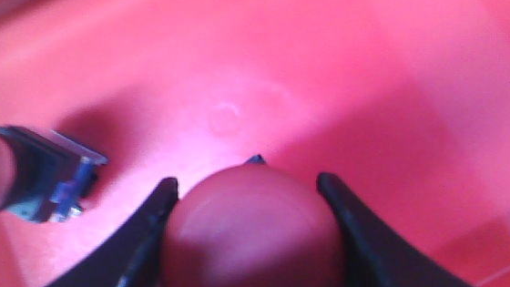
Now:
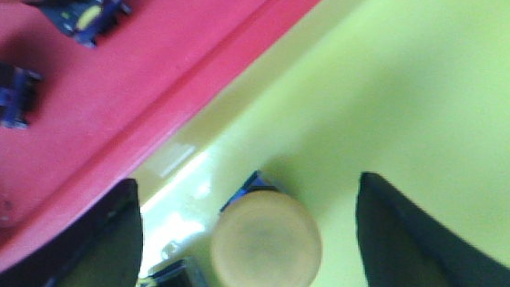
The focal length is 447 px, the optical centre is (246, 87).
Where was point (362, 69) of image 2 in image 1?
out of view
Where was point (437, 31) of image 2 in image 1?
out of view
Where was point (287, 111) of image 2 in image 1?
out of view
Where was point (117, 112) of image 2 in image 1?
out of view
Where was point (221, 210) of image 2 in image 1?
out of view
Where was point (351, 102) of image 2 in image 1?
out of view
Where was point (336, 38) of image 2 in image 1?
out of view
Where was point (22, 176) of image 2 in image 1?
out of view
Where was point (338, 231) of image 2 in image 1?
out of view
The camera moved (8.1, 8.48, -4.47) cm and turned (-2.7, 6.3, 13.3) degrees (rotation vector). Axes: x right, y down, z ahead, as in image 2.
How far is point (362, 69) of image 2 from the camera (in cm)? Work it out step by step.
In image 1: out of view, so can't triangulate
Depth ≈ 23.2 cm
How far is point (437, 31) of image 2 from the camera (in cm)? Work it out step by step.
In image 1: out of view, so can't triangulate
Depth ≈ 23.2 cm
